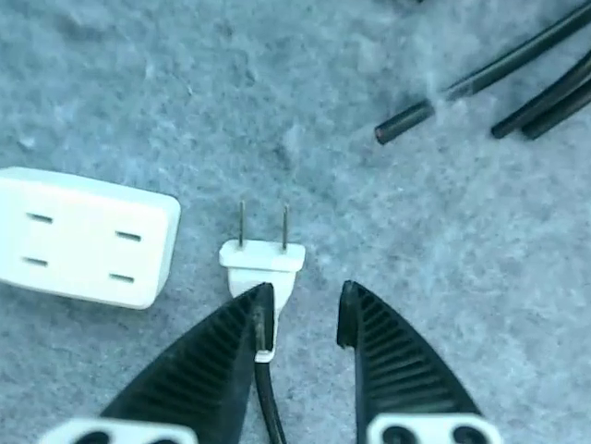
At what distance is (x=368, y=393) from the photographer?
8.5cm

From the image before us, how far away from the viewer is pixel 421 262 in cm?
13.2

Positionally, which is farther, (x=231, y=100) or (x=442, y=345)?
(x=442, y=345)

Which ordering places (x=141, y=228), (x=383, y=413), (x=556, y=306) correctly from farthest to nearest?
(x=556, y=306) → (x=141, y=228) → (x=383, y=413)

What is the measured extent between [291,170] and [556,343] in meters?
0.106

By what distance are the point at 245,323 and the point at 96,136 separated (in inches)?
2.72

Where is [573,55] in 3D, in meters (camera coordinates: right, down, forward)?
(0.074, -0.046, 0.116)

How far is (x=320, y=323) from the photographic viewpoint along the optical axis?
0.137 m

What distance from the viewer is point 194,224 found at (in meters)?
0.128

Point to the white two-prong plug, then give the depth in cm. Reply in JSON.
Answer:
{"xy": [260, 262], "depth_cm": 12.6}

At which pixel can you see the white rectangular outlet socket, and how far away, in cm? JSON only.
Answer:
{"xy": [84, 236], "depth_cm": 11.1}

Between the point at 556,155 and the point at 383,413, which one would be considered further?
the point at 556,155

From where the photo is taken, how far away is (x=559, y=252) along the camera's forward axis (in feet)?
0.432

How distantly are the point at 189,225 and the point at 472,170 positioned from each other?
0.087m

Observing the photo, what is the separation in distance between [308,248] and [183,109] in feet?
0.181

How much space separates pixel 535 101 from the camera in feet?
0.376

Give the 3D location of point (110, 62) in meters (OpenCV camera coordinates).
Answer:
(-0.054, -0.044, 0.116)

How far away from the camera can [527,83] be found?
11.8cm

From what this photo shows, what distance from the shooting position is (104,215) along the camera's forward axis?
0.110 meters
